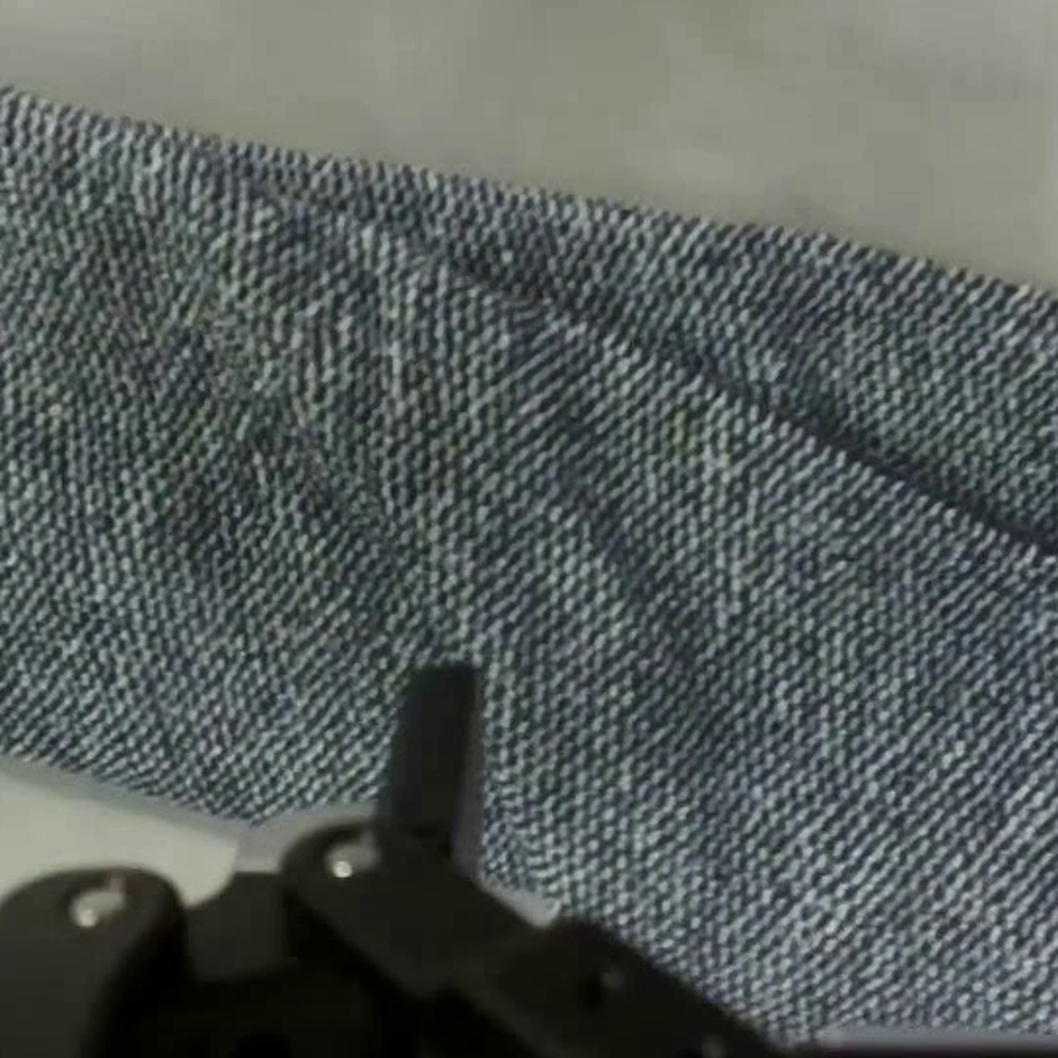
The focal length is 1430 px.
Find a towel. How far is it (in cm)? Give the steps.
Location: (51, 423)
Edges: (201, 809), (356, 162)
Apparent size = sqrt((356 - 201)^2 + (809 - 162)^2) = 665 px
True size ≈ 13.7 cm
Distance = focal length * true size / apparent size = 1430 * 13.7 / 665 = 29.5 cm
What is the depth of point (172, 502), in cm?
28.0
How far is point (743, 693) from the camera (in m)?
0.27
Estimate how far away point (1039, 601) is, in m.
0.27
